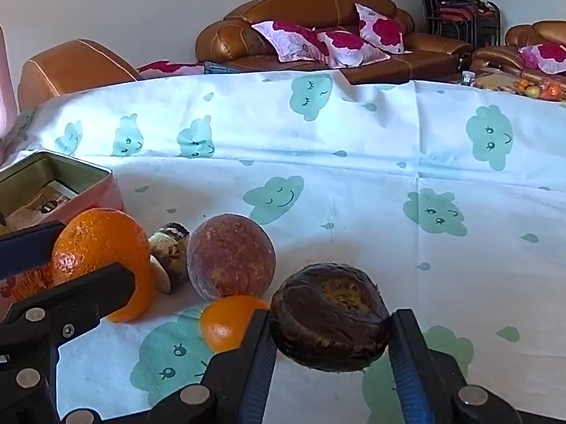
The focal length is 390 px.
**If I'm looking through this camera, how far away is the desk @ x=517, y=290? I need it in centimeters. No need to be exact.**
21 cm

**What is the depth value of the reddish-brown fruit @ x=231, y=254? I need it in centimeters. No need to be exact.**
19 cm

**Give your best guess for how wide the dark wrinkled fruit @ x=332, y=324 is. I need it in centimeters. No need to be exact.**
3 cm

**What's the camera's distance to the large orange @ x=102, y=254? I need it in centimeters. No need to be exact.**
13 cm

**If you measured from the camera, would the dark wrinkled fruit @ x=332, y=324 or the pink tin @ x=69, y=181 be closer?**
the dark wrinkled fruit

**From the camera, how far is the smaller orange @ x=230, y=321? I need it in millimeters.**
165 mm

